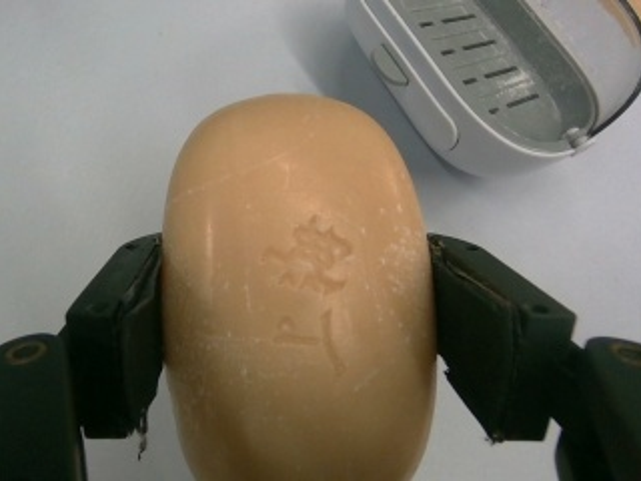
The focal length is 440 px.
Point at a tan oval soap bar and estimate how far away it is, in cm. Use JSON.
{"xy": [299, 317], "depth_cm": 7.3}
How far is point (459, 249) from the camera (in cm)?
9.0
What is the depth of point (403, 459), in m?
0.08
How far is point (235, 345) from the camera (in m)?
0.07
